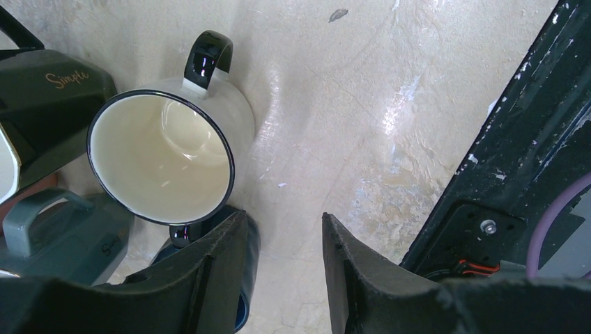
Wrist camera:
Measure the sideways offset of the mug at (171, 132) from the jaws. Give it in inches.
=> 4.1 inches left
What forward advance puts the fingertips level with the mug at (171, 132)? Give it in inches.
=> about 4.6 inches
